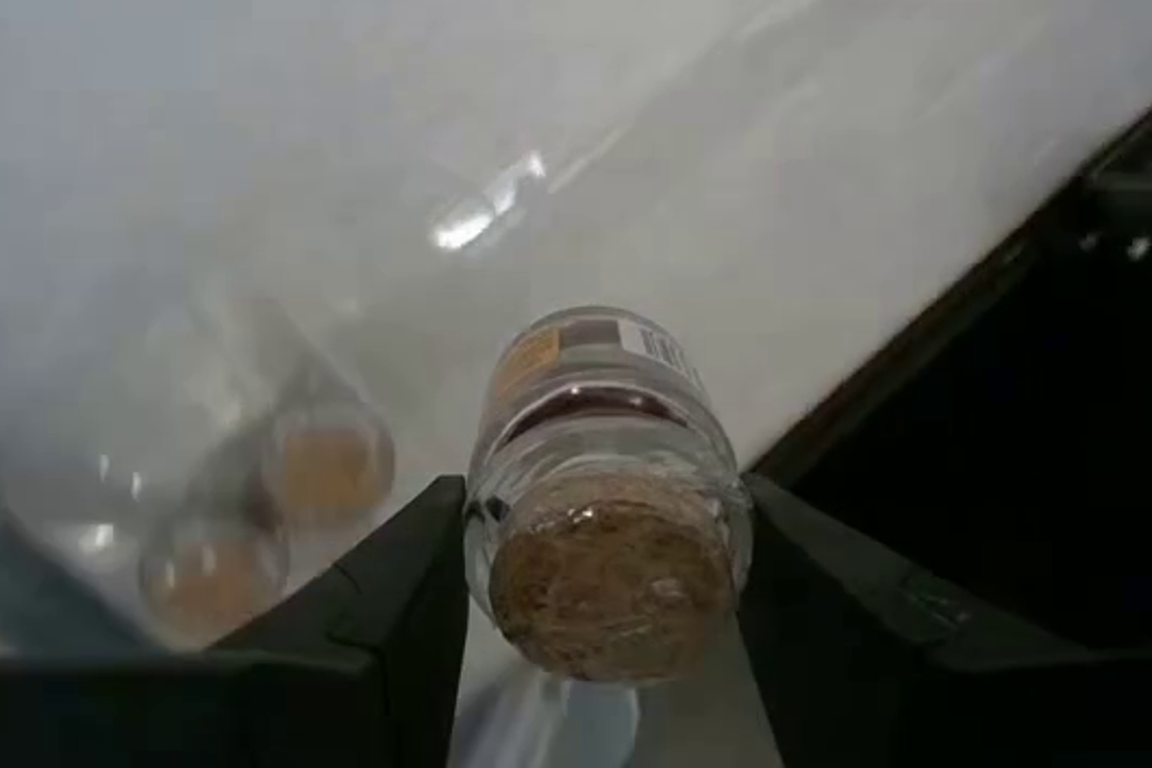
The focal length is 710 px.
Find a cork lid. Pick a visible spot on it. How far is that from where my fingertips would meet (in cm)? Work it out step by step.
Where the fingertips would meet: pixel (601, 506), depth ≈ 11.0 cm
Cork lid: pixel (607, 497), depth ≈ 7.9 cm
Forward = object depth − fingertip depth = 7.9 − 11.0 = -3.1 cm
Right of the fingertips ≈ -0.2 cm
Down from the fingertips ≈ -0.6 cm
Total distance = √(forward² + right² + down²) = √((-3.1)² + (-0.2)² + (-0.6)²) = 3.2 cm
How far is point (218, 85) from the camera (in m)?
0.229
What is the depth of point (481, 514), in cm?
8.8
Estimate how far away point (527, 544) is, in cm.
8.1
